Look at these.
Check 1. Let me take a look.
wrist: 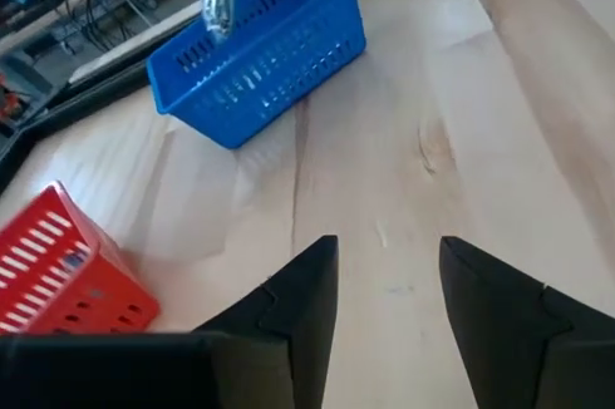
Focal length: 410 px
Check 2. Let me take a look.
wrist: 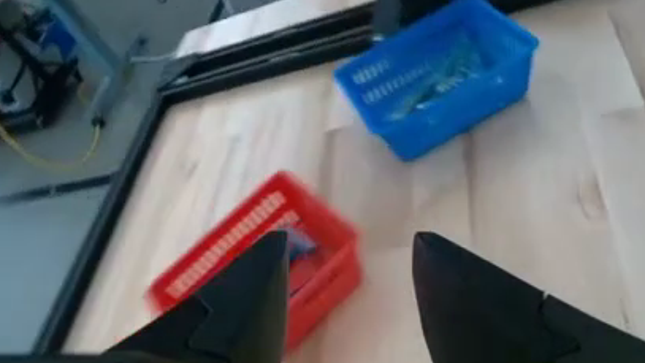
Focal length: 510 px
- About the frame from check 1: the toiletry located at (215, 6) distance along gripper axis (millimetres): 171
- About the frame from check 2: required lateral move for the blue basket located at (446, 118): right
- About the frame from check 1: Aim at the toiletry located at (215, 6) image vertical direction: up
